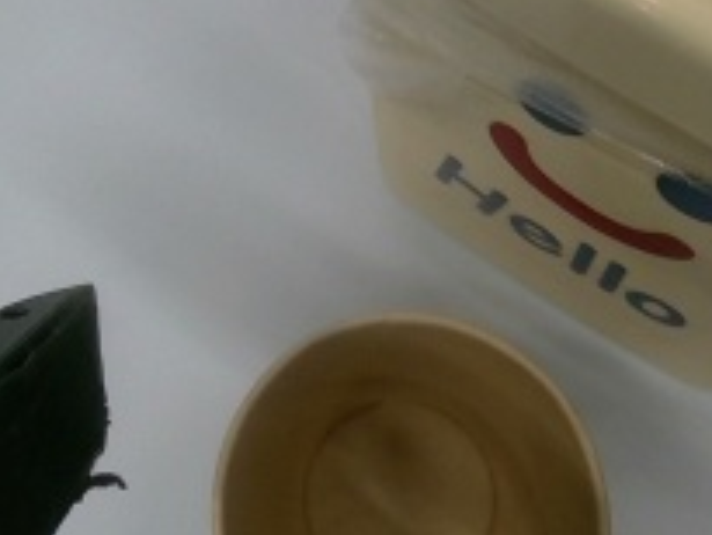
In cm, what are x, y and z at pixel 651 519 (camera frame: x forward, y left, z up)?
(21.2, -8.3, -7.1)

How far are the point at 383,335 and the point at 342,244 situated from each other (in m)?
0.084

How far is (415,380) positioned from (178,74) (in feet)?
0.436

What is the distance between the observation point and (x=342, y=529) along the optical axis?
0.211 metres

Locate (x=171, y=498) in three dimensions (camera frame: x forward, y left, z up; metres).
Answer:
(0.217, 0.054, -0.068)

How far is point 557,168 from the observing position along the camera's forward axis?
0.481 feet

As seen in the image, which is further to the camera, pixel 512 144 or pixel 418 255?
pixel 418 255

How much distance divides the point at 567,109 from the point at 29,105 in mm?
194

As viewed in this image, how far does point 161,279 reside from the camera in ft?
0.769

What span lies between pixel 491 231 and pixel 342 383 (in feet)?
0.191

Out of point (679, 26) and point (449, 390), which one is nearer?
point (679, 26)

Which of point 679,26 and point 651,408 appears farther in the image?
point 651,408

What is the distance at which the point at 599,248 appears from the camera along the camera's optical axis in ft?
0.548

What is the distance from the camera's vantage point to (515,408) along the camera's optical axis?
170mm

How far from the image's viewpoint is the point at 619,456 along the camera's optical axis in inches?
8.55

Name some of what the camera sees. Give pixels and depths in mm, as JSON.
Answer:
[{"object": "cup", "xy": [411, 533], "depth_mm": 210}]

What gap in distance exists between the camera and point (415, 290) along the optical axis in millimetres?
232

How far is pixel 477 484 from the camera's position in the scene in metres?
0.213
